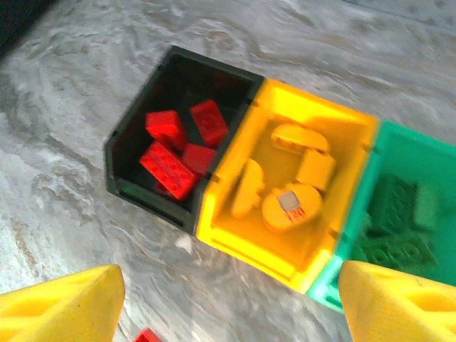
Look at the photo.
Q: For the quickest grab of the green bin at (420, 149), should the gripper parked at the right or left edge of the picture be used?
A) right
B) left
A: A)
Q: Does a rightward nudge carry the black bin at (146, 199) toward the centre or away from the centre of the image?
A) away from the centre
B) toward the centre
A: B)
